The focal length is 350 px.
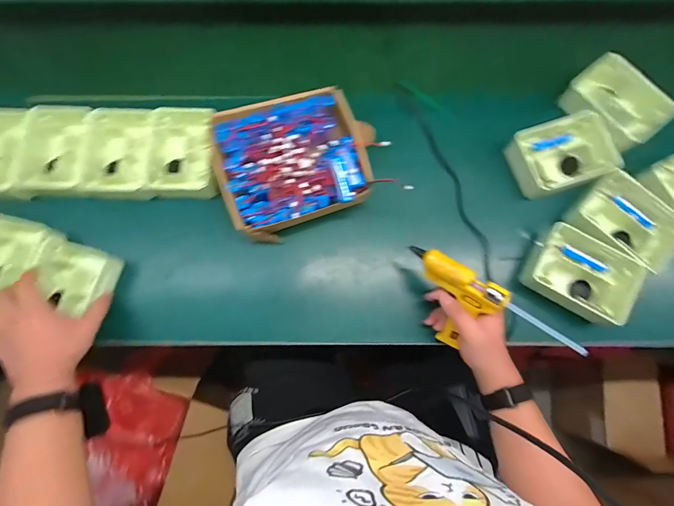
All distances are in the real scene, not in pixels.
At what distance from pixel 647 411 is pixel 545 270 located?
715 mm

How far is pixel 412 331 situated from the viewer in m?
0.583

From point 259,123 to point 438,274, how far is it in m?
0.356

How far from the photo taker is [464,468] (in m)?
0.383

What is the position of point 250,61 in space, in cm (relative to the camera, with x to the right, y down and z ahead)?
(-18.9, -41.6, 75.9)

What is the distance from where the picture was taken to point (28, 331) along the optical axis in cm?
46.3

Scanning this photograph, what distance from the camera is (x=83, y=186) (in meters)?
0.574

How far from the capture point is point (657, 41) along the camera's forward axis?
3.529ft

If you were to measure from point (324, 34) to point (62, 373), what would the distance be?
740mm

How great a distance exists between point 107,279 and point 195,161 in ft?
0.772

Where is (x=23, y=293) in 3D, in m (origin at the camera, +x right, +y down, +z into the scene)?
(-0.424, 0.054, 0.472)

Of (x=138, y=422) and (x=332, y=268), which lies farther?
(x=138, y=422)

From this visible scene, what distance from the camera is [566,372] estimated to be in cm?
100.4

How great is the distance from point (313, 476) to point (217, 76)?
77.9cm

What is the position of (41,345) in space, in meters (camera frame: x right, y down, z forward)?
(-0.390, 0.122, 0.460)

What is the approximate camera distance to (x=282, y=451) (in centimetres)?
51.1

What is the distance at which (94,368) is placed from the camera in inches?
35.36

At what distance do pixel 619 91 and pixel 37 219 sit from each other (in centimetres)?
103.8

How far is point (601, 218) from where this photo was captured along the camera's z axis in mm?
591

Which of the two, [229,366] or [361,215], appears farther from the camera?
[229,366]

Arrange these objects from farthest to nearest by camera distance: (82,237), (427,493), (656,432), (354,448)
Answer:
(656,432)
(82,237)
(354,448)
(427,493)

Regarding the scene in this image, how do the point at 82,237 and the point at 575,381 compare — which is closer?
the point at 82,237

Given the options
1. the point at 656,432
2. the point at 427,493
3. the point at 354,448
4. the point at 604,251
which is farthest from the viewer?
the point at 656,432
